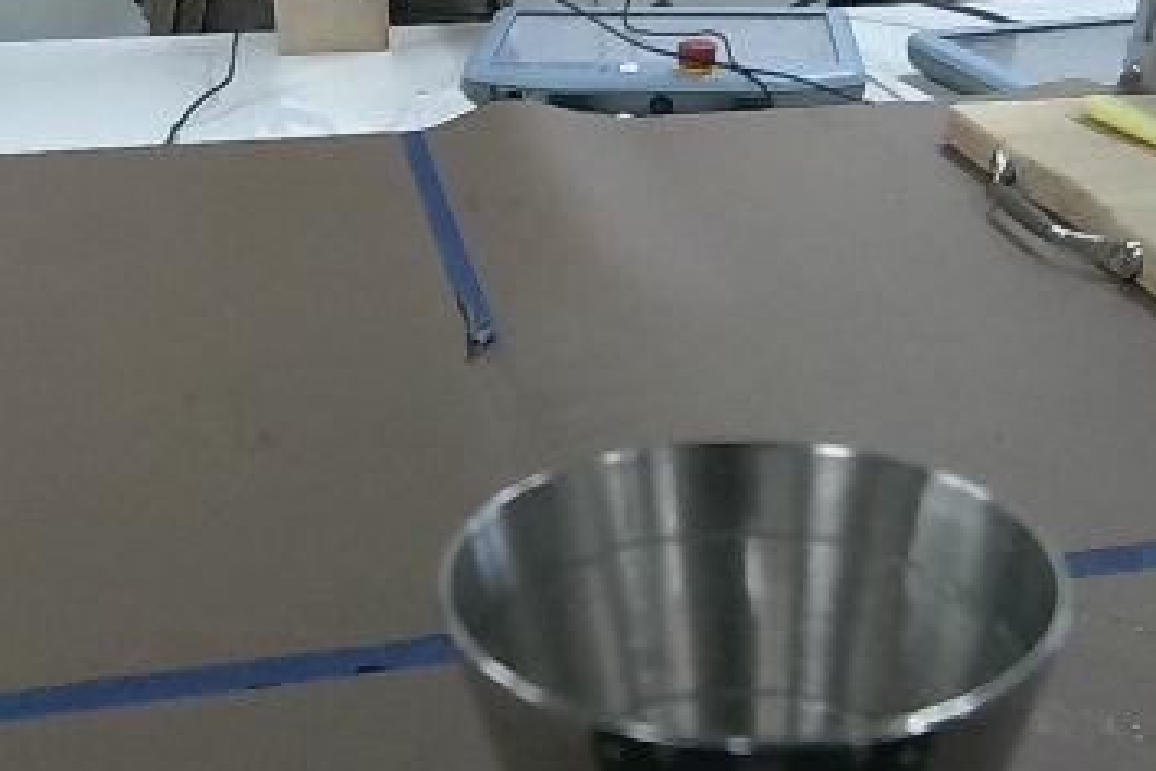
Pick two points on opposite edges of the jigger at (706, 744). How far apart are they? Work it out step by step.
Actual span ≈ 6.5 cm
Endpoints: (494, 744), (1013, 744)
Span in the image = 1013 − 494 = 519 px
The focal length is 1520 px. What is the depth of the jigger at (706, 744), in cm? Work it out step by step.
Depth = focal length × actual span ÷ span in the image = 1520 × 6.5 ÷ 519 = 19.0 cm
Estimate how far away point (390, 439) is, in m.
0.427
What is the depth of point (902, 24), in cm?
138.3
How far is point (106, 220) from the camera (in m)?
0.594
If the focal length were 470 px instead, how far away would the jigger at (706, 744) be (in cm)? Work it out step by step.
Depth = focal length × actual span ÷ span in the image = 470 × 6.5 ÷ 519 = 5.9 cm
